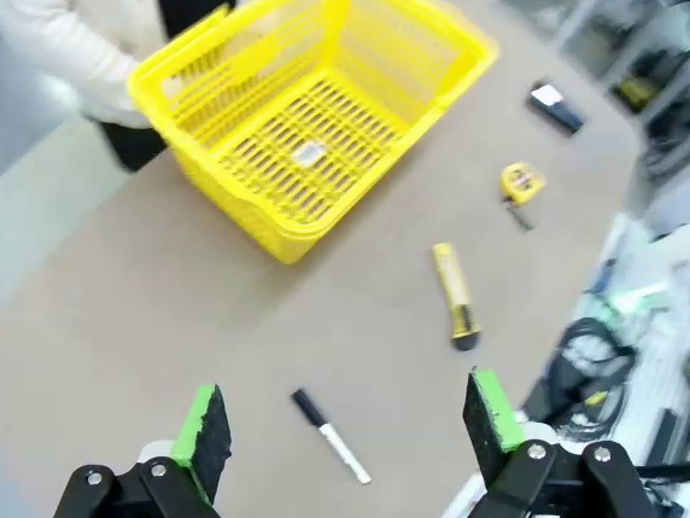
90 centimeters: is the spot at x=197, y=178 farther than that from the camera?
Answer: No.
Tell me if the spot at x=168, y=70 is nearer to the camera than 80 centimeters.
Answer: Yes.
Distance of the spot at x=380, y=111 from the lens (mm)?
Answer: 629 millimeters.
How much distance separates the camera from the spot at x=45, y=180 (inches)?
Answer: 55.7 inches.
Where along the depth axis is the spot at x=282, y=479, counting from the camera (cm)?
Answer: 44.7 centimeters.
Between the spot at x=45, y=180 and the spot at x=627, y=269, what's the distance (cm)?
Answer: 191.2 centimeters.
